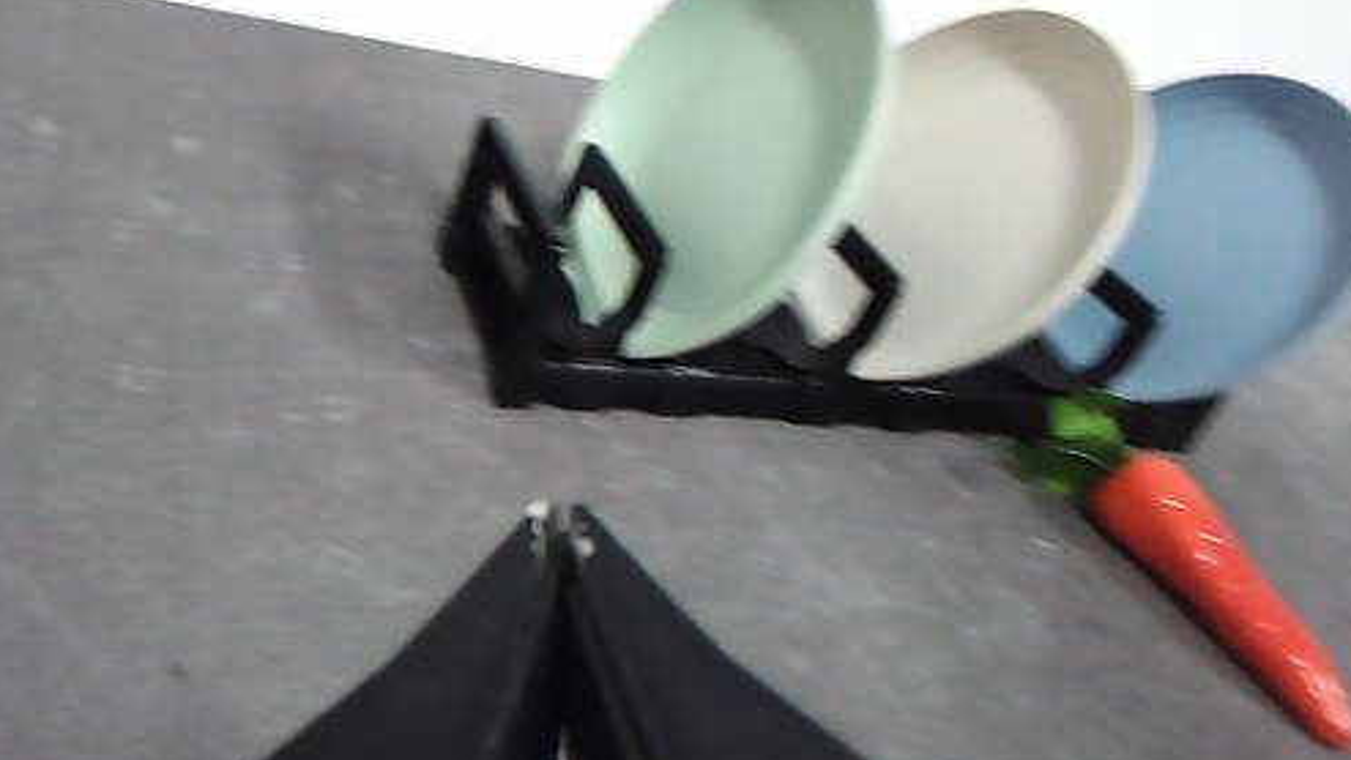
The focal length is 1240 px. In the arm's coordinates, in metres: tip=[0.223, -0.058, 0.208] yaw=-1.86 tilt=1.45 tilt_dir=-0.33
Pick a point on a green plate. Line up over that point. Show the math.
Green plate: at (745, 138)
Spot straight below the gripper: below the picture
Offset right in the picture ≈ 0.112 m
Offset up in the picture ≈ 0.419 m
Picture right, in the arm's axes = (cos(yaw), sin(yaw)) = (cos(-1.86), sin(-1.86)) = (-0.285, -0.958)
Picture up, in the arm's axes = (-sin(yaw), cos(yaw)) = (0.958, -0.285)
Move = offset right * picture right + offset up * picture up = 0.112 * (-0.285, -0.958) + 0.419 * (0.958, -0.285) = (0.369, -0.227) m
New position = tip + move = (0.223, -0.058) + (0.369, -0.227) = (0.592, -0.285) m
Length of the move = sqrt(0.369^2 + (-0.227)^2) = 0.433 m
Lined up already (within 0.02 m)? 0.433 >= 0.02, so no
